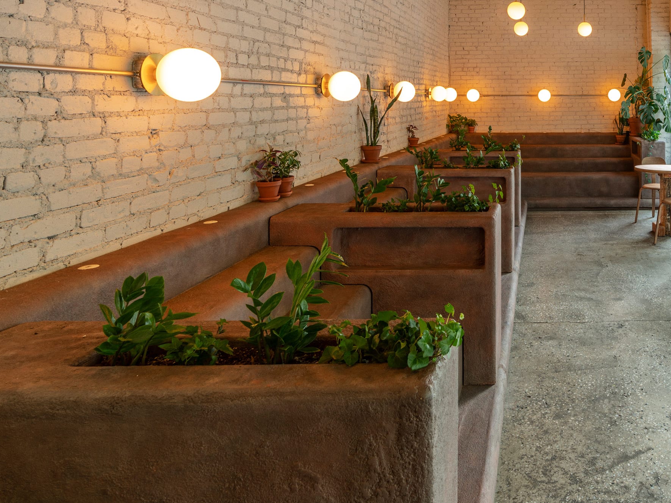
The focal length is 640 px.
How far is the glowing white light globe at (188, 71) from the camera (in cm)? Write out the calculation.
Opposite edges: (155, 74), (220, 74)
Real size ≈ 27.4 cm
Size in the image = 220 − 155 = 65 px
Distance = focal length × real size ÷ size in the image = 640 × 27.4 ÷ 65 = 269.8 cm
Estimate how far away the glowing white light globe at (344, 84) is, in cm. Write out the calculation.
Opposite edges: (327, 85), (360, 85)
Real size ≈ 25.0 cm
Size in the image = 360 − 327 = 33 px
Distance = focal length × real size ÷ size in the image = 640 × 25.0 ÷ 33 = 484.8 cm
